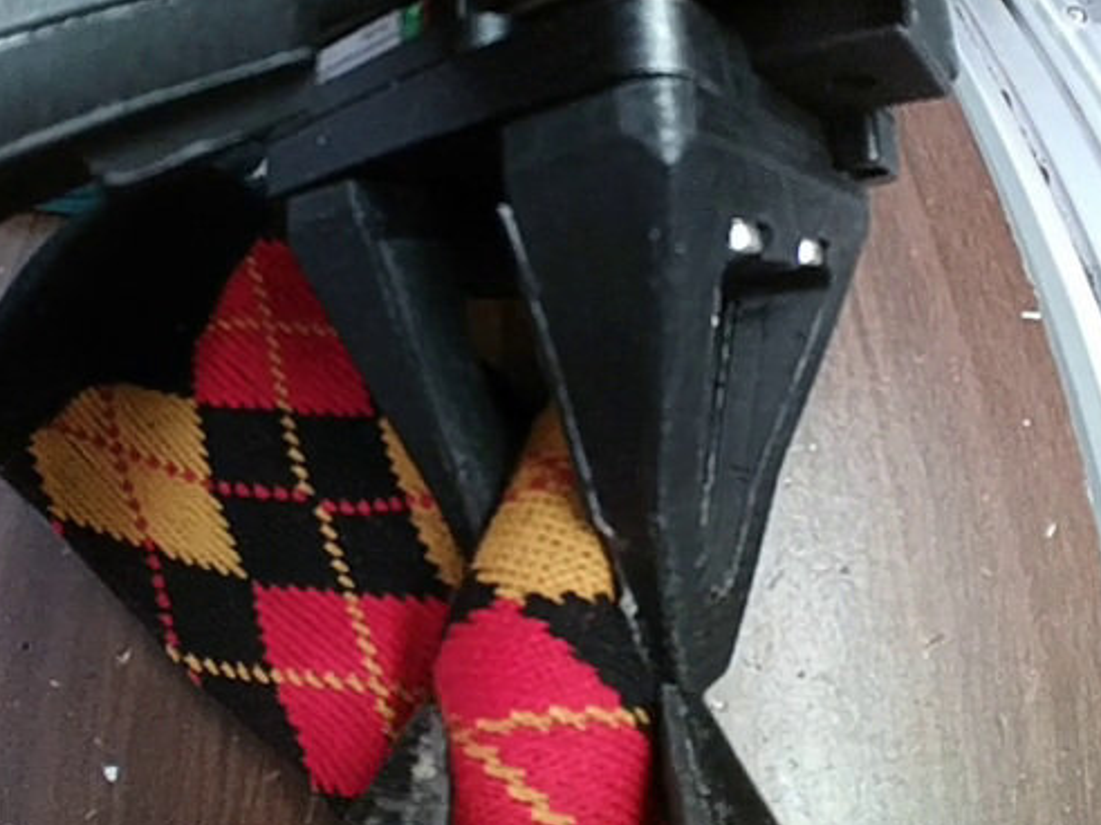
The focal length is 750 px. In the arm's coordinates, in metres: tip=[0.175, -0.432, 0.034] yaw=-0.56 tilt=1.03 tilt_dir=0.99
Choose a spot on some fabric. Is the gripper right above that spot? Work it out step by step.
Fabric: pixel (164, 391)
Where the gripper would land: (555, 736)
Offset right in the image ≈ -0.074 m
Offset up in the image ≈ 0.055 m
Image right, in the arm's axes = (cos(yaw), sin(yaw)) = (cos(-0.56), sin(-0.56)) = (0.847, -0.531)
Image up, in the arm's axes = (-sin(yaw), cos(yaw)) = (0.531, 0.847)
Move = offset right × image right + offset up × image up = -0.074 × (0.847, -0.531) + 0.055 × (0.531, 0.847) = (-0.033, 0.086) m
Target = tip + move = (0.175, -0.432) + (-0.033, 0.086) = (0.142, -0.346) m
Length of the move = √((-0.033)² + 0.086²) = 0.092 m
Lined up (within 0.02 m)? 0.092 ≥ 0.02, so no
